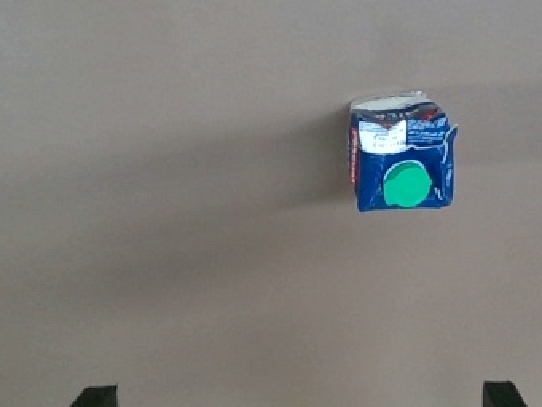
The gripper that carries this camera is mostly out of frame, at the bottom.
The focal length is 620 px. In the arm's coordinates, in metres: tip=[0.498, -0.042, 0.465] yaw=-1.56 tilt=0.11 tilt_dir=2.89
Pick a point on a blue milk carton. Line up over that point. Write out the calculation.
Blue milk carton: at (399, 133)
Spot straight below the gripper: (339, 123)
Error right in the image ~ 0.045 m
Error up in the image ~ 0.023 m
Image right, in the arm's axes = (cos(yaw), sin(yaw)) = (cos(-1.56), sin(-1.56)) = (0.011, -1.000)
Image up, in the arm's axes = (-sin(yaw), cos(yaw)) = (1.000, 0.011)
Move = error right * image right + error up * image up = 0.045 * (0.011, -1.000) + 0.023 * (1.000, 0.011) = (0.023, -0.045) m
Target = tip + move = (0.498, -0.042) + (0.023, -0.045) = (0.521, -0.087) m
Length of the move = sqrt(0.023**2 + (-0.045)**2) = 0.051 m
Lined up before the move (within 0.02 m)? 0.051 >= 0.02, so no
